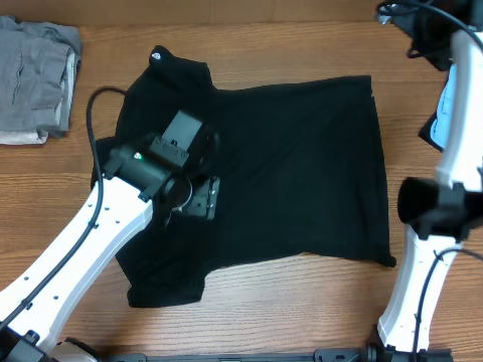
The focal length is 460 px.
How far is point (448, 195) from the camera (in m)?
0.52
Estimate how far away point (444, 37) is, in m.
0.62
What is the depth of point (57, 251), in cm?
44.2
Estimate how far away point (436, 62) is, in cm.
69.5
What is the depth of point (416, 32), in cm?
66.9
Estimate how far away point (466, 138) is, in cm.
51.8
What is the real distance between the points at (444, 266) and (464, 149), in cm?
18.4
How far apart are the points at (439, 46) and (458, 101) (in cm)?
17.7
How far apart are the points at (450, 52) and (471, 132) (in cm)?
22.0
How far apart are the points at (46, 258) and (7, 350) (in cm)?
10.1
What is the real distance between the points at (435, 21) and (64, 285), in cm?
56.2
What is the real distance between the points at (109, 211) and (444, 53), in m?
0.54
